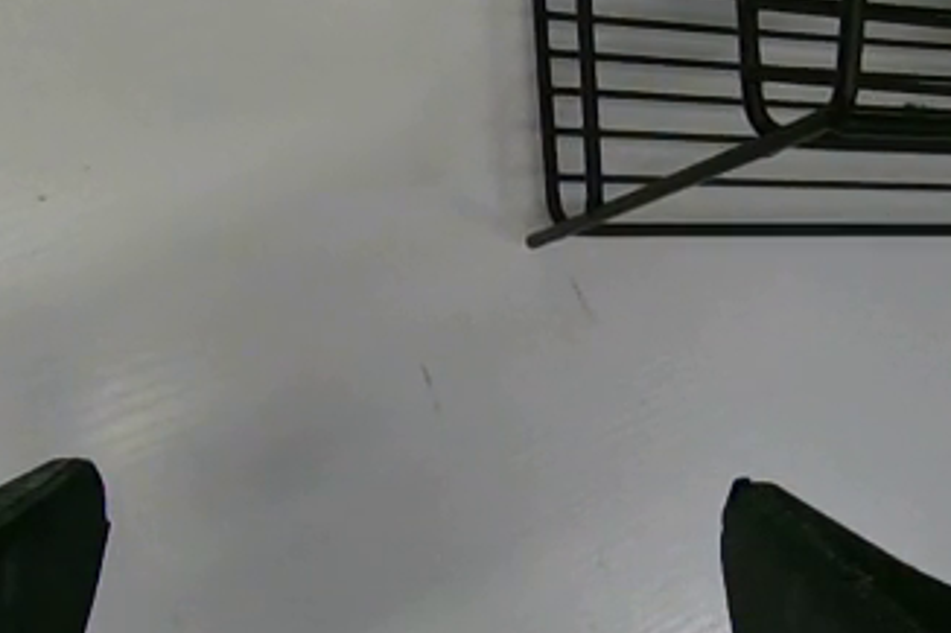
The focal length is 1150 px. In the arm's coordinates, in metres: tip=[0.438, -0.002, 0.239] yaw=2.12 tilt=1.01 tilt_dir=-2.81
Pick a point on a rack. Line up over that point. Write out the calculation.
Rack: at (748, 77)
Going straight down, the gripper lands at: (204, 482)
Offset right in the picture ~ 0.109 m
Offset up in the picture ~ 0.098 m
Picture right, in the arm's axes = (cos(yaw), sin(yaw)) = (cos(2.12), sin(2.12)) = (-0.522, 0.853)
Picture up, in the arm's axes = (-sin(yaw), cos(yaw)) = (-0.853, -0.522)
Move = offset right * picture right + offset up * picture up = 0.109 * (-0.522, 0.853) + 0.098 * (-0.853, -0.522) = (-0.140, 0.042) m
Goal = tip + move = (0.438, -0.002) + (-0.140, 0.042) = (0.298, 0.040) m
Length of the move = sqrt((-0.140)**2 + 0.042**2) = 0.146 m
Lined up already (within 0.02 m)? 0.146 >= 0.02, so no
